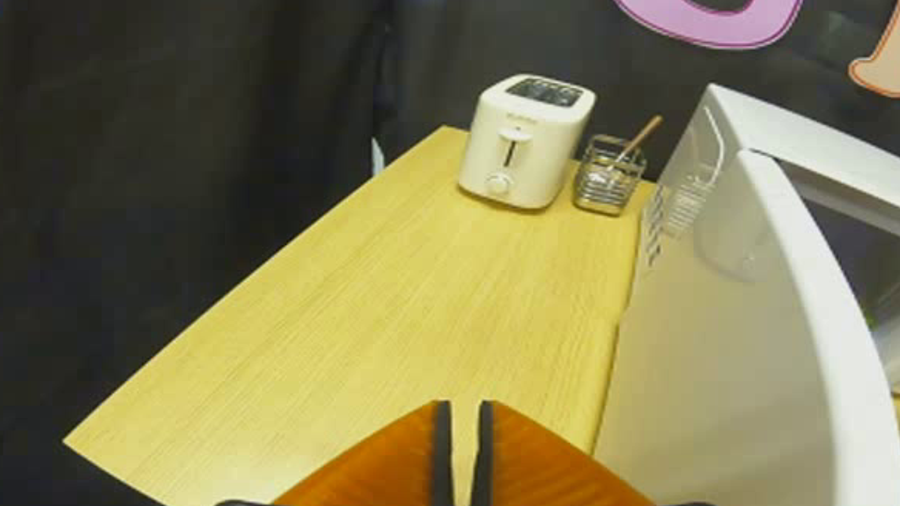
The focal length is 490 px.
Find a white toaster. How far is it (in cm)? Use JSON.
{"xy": [529, 118], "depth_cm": 52.7}
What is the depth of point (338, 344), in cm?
37.2
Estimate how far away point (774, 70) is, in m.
0.569
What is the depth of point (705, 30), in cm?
58.1
